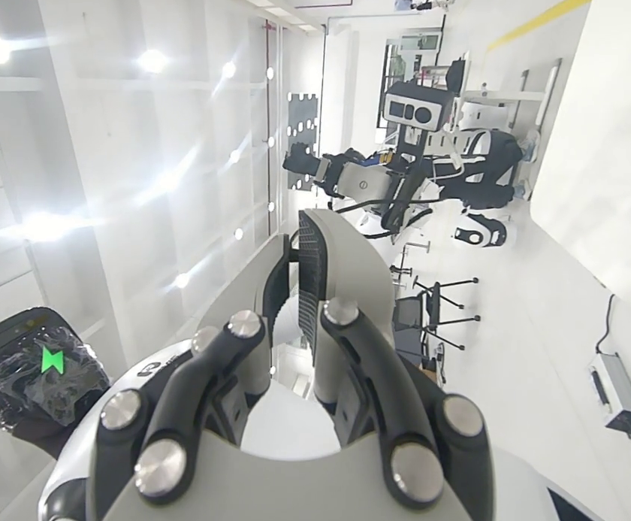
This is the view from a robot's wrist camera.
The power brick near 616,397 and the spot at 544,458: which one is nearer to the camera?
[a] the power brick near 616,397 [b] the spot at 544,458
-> [a]
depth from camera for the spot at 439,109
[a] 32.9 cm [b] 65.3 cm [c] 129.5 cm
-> [a]
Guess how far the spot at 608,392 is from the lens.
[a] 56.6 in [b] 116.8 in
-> [a]
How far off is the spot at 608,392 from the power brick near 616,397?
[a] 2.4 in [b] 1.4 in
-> [a]
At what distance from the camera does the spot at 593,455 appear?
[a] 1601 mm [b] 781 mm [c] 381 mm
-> [a]
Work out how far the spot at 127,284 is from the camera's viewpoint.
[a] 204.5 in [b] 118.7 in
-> [a]
